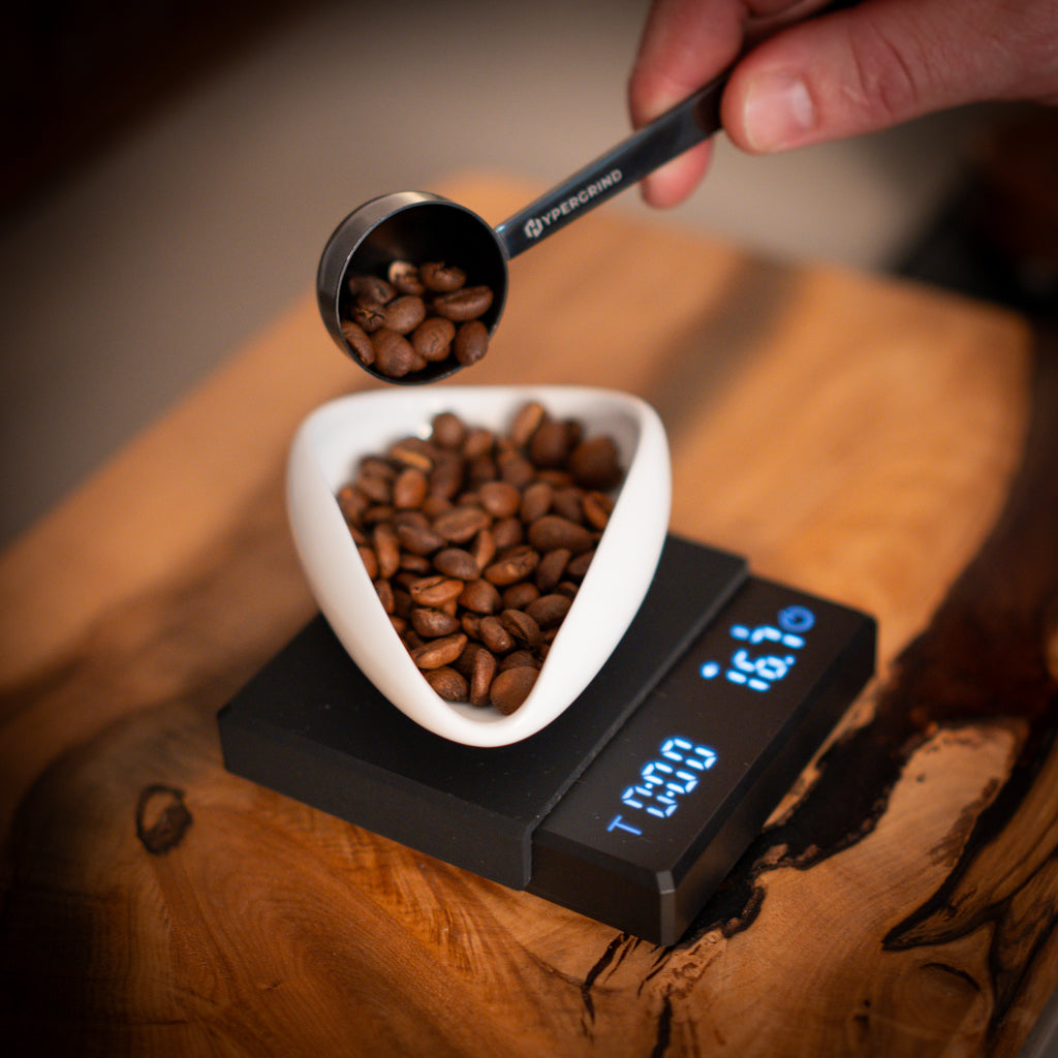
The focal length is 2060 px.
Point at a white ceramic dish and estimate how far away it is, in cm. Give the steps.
Pixel: (598, 588)
Edge pixels: (290, 519), (655, 566)
Size in pixels = sqrt((655 - 290)^2 + (566 - 519)^2) = 368 px
Actual size ≈ 7.1 cm
Depth = focal length * actual size / size in pixels = 2060 * 7.1 / 368 = 39.7 cm
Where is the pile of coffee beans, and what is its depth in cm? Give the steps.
Pixel: (481, 542)
Edge pixels: (437, 691), (528, 403)
Size in pixels = sqrt((528 - 437)^2 + (691 - 403)^2) = 302 px
Actual size ≈ 6.1 cm
Depth = focal length * actual size / size in pixels = 2060 * 6.1 / 302 = 41.6 cm
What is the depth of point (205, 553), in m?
0.487
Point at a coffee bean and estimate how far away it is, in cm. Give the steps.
Pixel: (559, 534)
Edge pixels: (529, 529), (593, 540)
Size in pixels = sqrt((593 - 529)^2 + (540 - 529)^2) = 65 px
Actual size ≈ 1.3 cm
Depth = focal length * actual size / size in pixels = 2060 * 1.3 / 65 = 41.2 cm
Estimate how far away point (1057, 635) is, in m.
0.449
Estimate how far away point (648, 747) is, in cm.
39.5
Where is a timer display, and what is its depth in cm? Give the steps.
Pixel: (704, 759)
Edge pixels: (580, 906), (834, 604)
Size in pixels = sqrt((834 - 580)^2 + (906 - 604)^2) = 395 px
Actual size ≈ 7.5 cm
Depth = focal length * actual size / size in pixels = 2060 * 7.5 / 395 = 39.1 cm
